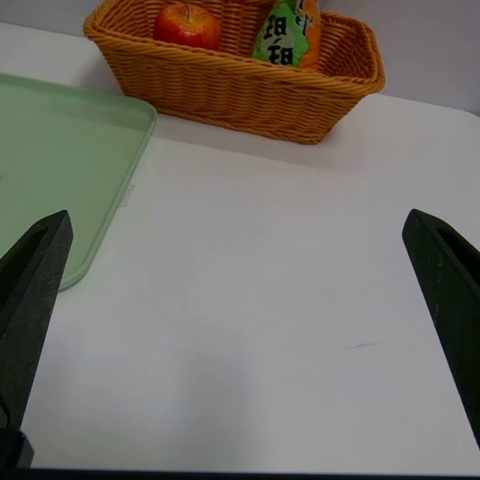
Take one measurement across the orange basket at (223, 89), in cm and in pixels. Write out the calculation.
Real size ~ 27.5 cm
Edge pixels: (84, 27), (376, 91)
Apparent size = sqrt((376 - 84)**2 + (91 - 27)**2) = 299 px
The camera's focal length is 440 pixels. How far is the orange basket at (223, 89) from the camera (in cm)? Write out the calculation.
Depth = focal length * real size / apparent size = 440 * 27.5 / 299 = 40.5 cm
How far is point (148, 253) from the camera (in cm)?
33.1
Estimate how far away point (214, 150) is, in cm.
44.1
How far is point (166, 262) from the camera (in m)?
0.326
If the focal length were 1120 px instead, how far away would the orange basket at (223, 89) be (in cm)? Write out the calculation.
Depth = focal length * real size / apparent size = 1120 * 27.5 / 299 = 103.0 cm
